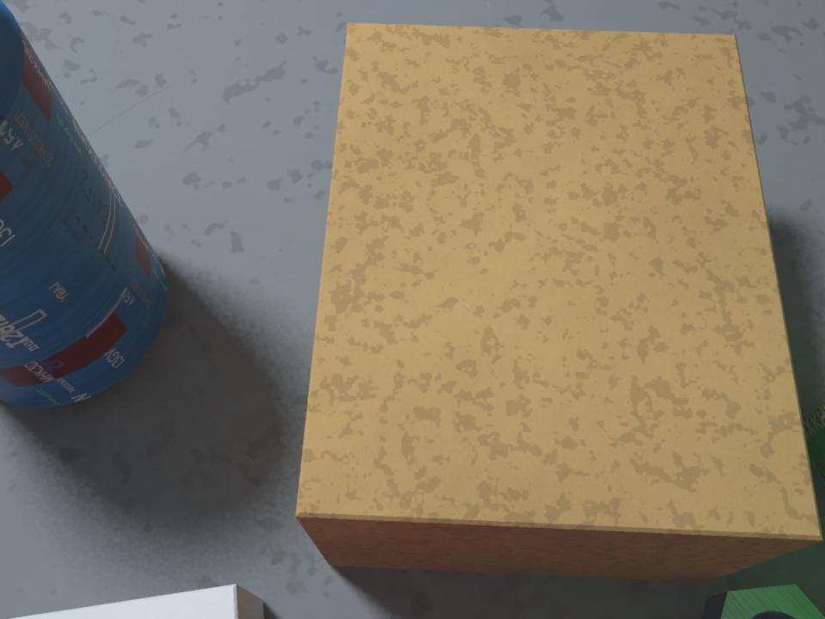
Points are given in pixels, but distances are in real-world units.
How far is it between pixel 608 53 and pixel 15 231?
0.157 m

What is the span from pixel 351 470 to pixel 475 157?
8.6cm

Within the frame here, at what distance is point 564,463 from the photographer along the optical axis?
16.9 centimetres

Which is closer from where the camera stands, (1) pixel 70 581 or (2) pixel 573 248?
(2) pixel 573 248

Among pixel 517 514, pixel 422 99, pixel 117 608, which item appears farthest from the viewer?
pixel 422 99

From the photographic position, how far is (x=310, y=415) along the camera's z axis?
173mm

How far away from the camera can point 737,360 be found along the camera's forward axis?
0.587 ft

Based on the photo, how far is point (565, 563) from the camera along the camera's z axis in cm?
20.7

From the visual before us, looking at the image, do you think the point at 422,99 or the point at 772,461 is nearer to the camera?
the point at 772,461

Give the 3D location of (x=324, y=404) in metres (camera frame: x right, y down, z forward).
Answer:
(-0.019, 0.021, 0.175)

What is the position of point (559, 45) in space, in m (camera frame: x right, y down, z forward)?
(0.041, -0.072, 0.219)

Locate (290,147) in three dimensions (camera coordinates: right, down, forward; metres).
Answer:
(-0.046, -0.060, 0.296)

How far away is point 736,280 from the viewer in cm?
18.7

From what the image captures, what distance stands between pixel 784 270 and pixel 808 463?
0.123 meters

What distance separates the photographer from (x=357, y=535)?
18.2 centimetres

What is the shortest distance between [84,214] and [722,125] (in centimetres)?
16.4

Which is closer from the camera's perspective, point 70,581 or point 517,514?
point 517,514

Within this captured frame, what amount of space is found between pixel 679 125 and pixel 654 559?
0.110m

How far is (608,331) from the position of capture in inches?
7.16

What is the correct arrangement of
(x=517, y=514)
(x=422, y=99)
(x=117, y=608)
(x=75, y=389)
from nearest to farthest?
1. (x=517, y=514)
2. (x=117, y=608)
3. (x=422, y=99)
4. (x=75, y=389)

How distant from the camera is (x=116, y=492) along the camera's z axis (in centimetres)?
24.1

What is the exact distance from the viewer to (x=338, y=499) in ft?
0.544

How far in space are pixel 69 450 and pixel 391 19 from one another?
20.4 centimetres
